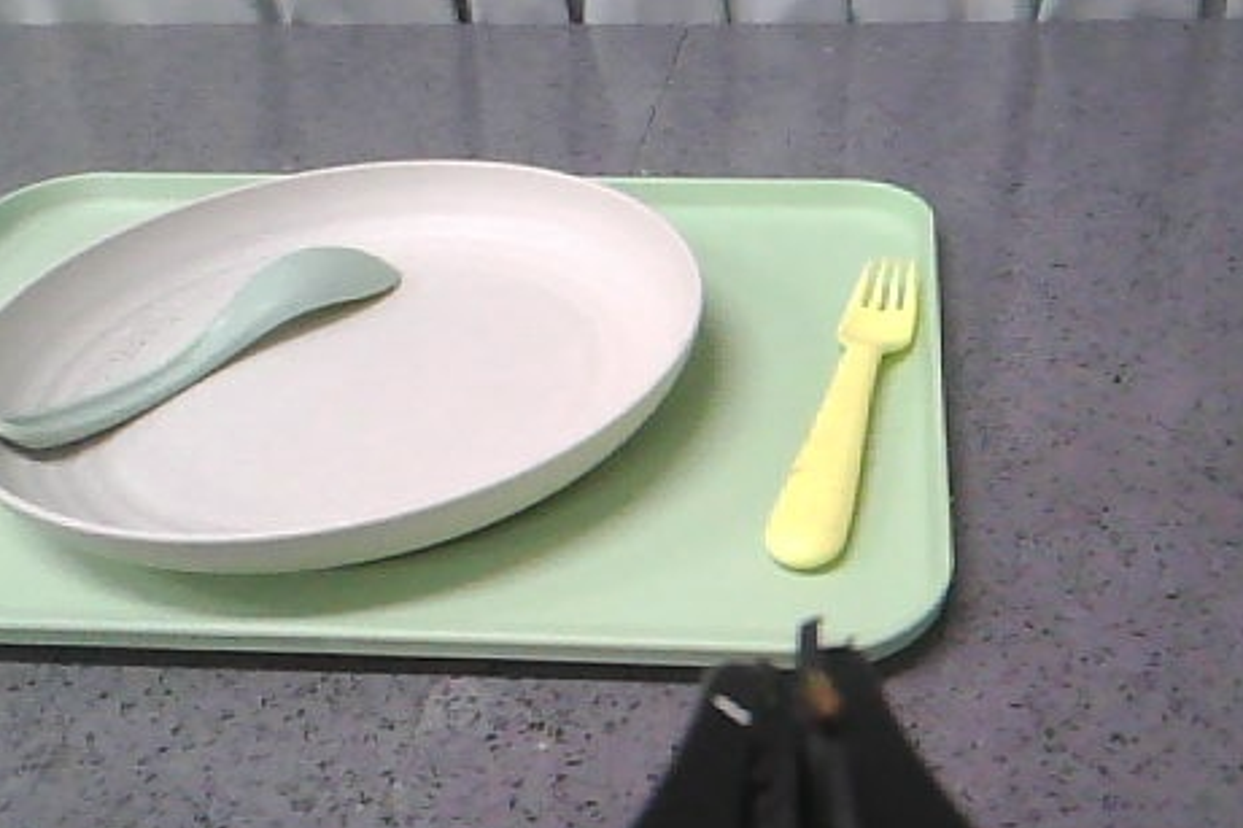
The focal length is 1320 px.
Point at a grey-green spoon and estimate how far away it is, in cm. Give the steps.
Location: (203, 349)
Opposite edges: (1, 440), (373, 254)
Span in pixels = sqrt((373 - 1)**2 + (440 - 254)**2) = 416 px
Real span ~ 13.5 cm
Depth = focal length * real span / span in pixels = 1320 * 13.5 / 416 = 42.8 cm
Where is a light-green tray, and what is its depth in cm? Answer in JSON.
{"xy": [694, 538], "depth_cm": 36.4}
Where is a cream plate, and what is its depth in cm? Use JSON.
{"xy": [330, 357], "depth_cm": 44.3}
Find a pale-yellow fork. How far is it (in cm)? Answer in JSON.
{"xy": [842, 416], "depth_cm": 39.4}
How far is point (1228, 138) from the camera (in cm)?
58.2
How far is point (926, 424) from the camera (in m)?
0.402
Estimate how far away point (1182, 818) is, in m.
0.285
